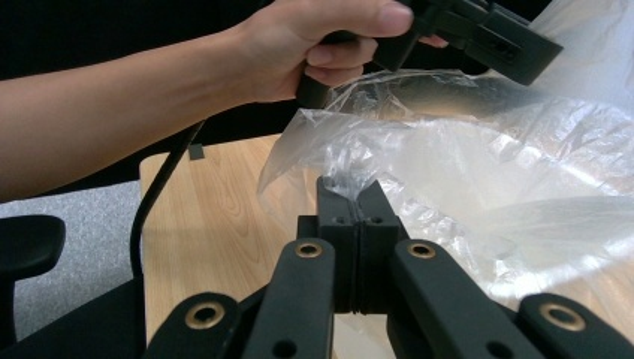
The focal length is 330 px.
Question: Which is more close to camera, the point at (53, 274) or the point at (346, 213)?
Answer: The point at (346, 213).

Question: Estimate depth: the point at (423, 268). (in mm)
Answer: 65 mm.

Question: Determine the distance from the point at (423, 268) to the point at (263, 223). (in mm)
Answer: 306 mm.

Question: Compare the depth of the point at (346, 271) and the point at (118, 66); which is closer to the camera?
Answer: The point at (346, 271).

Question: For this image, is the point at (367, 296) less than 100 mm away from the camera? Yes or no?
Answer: Yes.

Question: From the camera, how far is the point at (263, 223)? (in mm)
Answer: 359 mm.

